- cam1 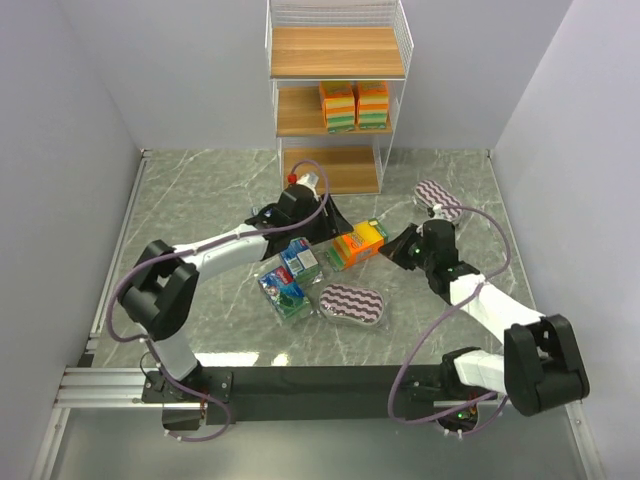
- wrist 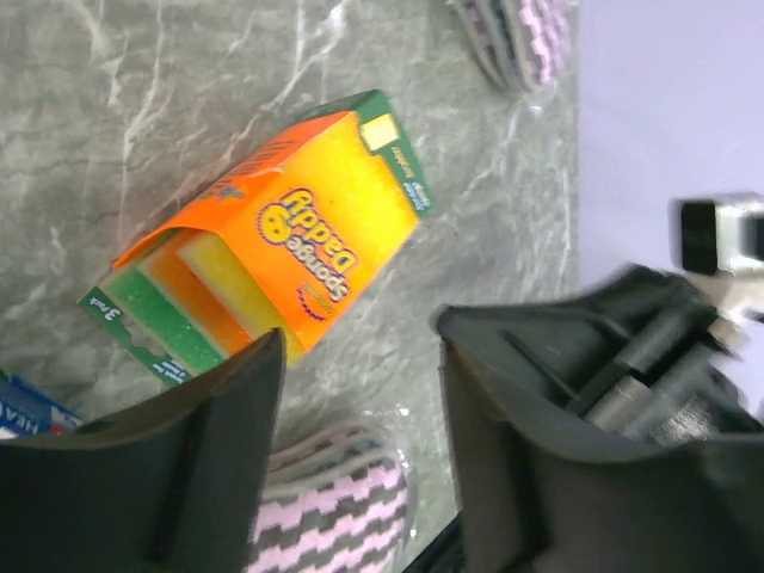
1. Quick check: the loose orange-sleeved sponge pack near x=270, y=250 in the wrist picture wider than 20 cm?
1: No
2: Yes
1
